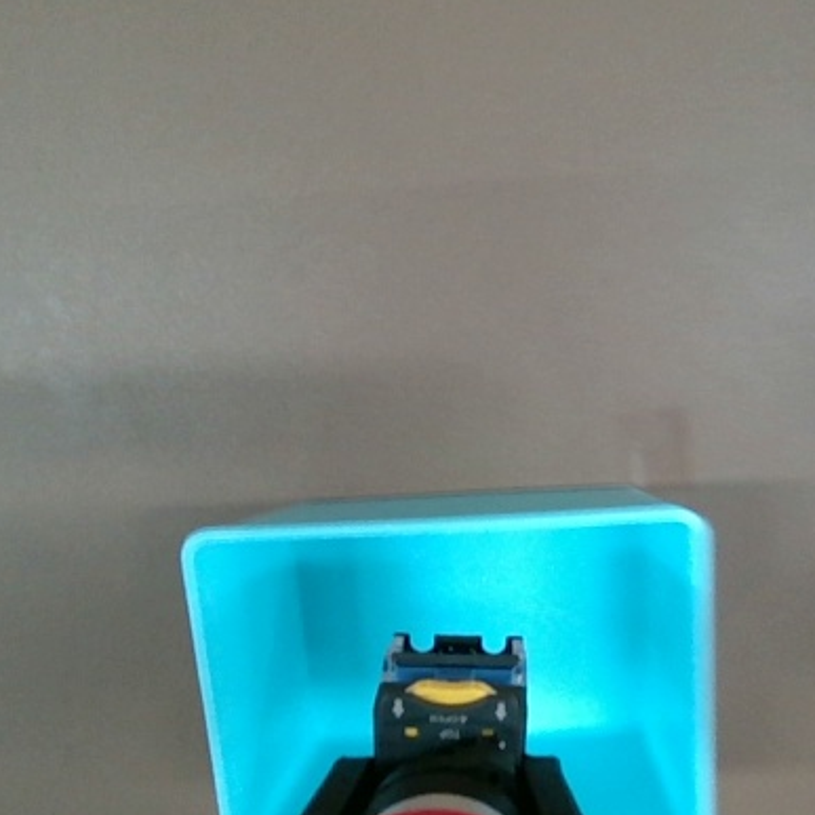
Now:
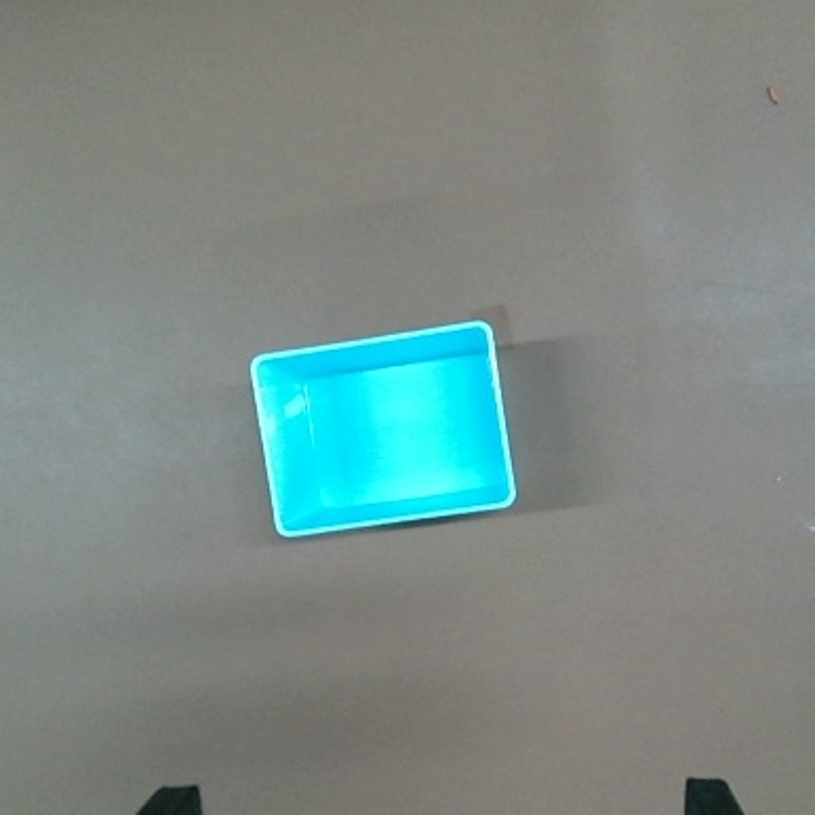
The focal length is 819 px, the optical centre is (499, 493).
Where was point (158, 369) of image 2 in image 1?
[14, 468]
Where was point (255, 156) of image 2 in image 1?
[211, 62]
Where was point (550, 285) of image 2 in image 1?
[778, 382]
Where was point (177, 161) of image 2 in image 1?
[49, 55]
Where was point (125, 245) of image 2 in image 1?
out of view
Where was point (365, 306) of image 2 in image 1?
[415, 388]
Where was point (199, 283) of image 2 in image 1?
[91, 311]
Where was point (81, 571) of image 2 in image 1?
out of view
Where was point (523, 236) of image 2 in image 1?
[738, 283]
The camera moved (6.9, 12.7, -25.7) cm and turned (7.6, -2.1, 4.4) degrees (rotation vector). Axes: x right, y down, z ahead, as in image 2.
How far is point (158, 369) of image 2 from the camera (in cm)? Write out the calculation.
Same point in image 1: (14, 468)
Lens distortion: small
Corrected for the turn = (14, 468) rotated by (-7.6, 2.1, -4.4) degrees = (54, 612)
Disparity in y = 612 − 369 = 243 px
Pixels from centre = 612 − 493 = 119 px
Depth = (focal length × move down − pixels from centre × move ahead) ÷ disparity = (819 × 12.7 − 119 × (-25.7)) ÷ 243 = (10401.3 − (-3058.3)) ÷ 243 = 13459.6 ÷ 243 = 55.4 cm
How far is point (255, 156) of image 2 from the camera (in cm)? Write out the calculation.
Same point in image 1: (211, 62)
Lens distortion: small
Corrected for the turn = (211, 62) rotated by (-7.6, 2.1, -4.4) degrees = (233, 217)
Disparity in y = 217 − 156 = 61 px
Pixels from centre = 217 − 493 = -276 px
Depth = (focal length × move down − pixels from centre × move ahead) ÷ disparity = (819 × 12.7 − (-276) × (-25.7)) ÷ 61 = (10401.3 − 7093.2) ÷ 61 = 3308.1 ÷ 61 = 54.2 cm
